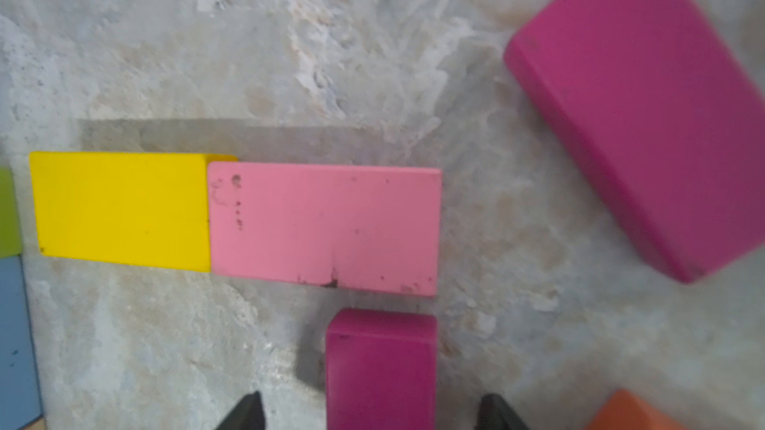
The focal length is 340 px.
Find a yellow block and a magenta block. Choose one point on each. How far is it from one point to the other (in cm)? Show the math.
Yellow block: pixel (120, 206), depth ≈ 10.0 cm
Magenta block: pixel (380, 344), depth ≈ 8.7 cm
Offset across the image ≈ 8.2 cm
Depth offset = 10.0 − 8.7 = 1.3 cm
Total distance = √(offset across the image² + depth offset²) = √(8.2² + 1.3²) = 8.3 cm
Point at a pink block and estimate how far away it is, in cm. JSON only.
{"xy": [687, 155], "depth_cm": 7.0}
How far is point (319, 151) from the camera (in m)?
0.100
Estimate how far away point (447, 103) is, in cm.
9.2
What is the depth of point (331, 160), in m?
0.100
